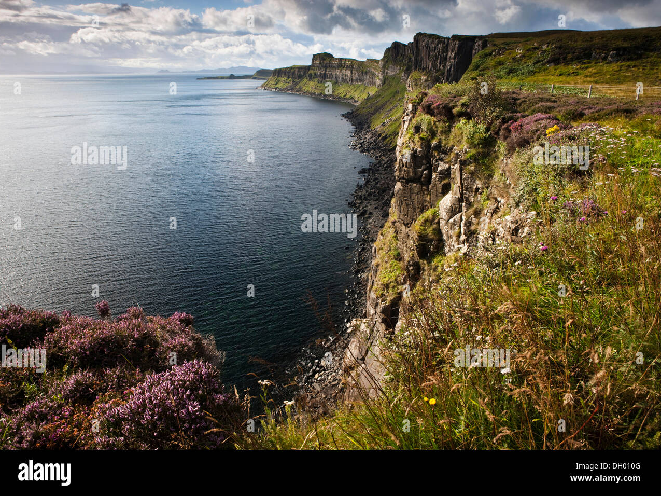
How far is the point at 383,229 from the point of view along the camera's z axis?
40.7 metres

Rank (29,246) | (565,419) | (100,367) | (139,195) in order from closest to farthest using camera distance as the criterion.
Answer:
(565,419)
(100,367)
(29,246)
(139,195)

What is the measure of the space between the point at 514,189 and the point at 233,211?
4940 cm

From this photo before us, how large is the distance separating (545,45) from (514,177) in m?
72.6

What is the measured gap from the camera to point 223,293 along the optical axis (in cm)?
3861

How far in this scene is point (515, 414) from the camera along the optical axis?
3566 mm

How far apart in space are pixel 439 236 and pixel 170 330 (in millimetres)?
19421

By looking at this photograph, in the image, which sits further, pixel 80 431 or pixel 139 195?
pixel 139 195

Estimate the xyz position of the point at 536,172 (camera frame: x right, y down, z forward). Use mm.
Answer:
(8801, -3226, 14810)

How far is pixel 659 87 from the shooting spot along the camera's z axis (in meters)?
34.7

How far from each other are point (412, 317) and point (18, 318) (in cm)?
1317

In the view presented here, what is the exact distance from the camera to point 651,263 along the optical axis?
456 centimetres

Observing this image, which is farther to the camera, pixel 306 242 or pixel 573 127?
pixel 306 242

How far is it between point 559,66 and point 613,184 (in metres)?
62.5

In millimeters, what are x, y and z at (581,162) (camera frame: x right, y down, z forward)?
(9485, -3237, 13071)

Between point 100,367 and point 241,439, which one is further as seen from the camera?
point 100,367

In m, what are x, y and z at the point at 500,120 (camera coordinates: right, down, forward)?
(11.53, -8.66, 23.55)

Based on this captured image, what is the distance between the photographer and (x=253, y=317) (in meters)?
35.4

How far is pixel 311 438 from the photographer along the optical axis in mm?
4796

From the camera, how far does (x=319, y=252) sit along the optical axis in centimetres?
4787

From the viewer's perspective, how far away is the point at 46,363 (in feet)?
33.0

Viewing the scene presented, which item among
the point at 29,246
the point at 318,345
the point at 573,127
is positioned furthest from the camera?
the point at 29,246

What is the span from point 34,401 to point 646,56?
72.5 m
